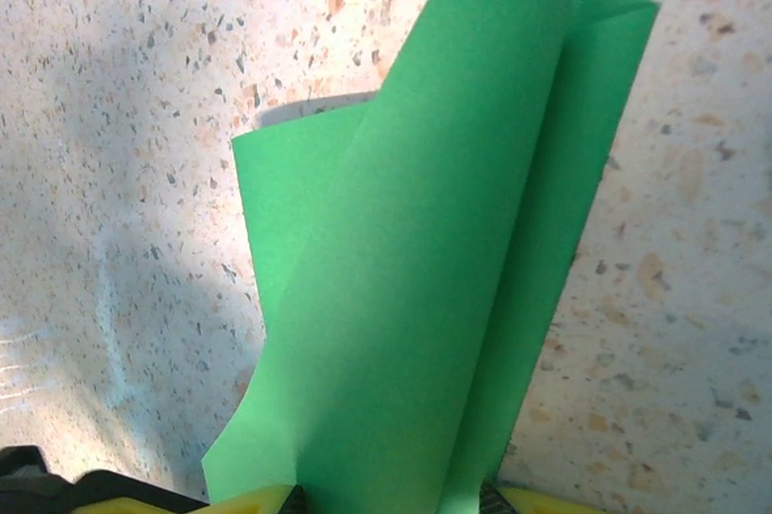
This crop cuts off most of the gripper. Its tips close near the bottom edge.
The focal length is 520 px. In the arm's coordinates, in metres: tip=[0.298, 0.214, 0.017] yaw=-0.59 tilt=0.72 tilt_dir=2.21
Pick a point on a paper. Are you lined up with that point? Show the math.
Paper: at (426, 302)
Going straight down, the gripper lands at: (395, 510)
Offset right in the image ≈ 0.009 m
Offset up in the image ≈ 0.040 m
Image right, in the arm's axes = (cos(yaw), sin(yaw)) = (cos(-0.59), sin(-0.59)) = (0.831, -0.556)
Image up, in the arm's axes = (-sin(yaw), cos(yaw)) = (0.556, 0.831)
Move = offset right × image right + offset up × image up = 0.009 × (0.831, -0.556) + 0.040 × (0.556, 0.831) = (0.030, 0.028) m
New position = tip + move = (0.298, 0.214) + (0.030, 0.028) = (0.328, 0.242) m
Length of the move = √(0.030² + 0.028²) = 0.041 m
Lined up (within 0.02 m)? 0.041 ≥ 0.02, so no
